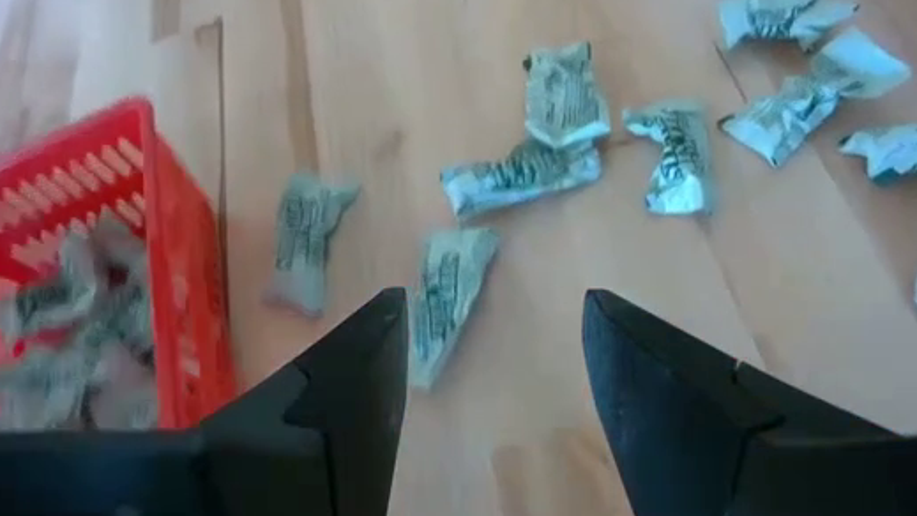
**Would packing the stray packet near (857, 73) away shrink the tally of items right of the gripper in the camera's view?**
yes

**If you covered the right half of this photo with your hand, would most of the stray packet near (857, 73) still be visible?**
no

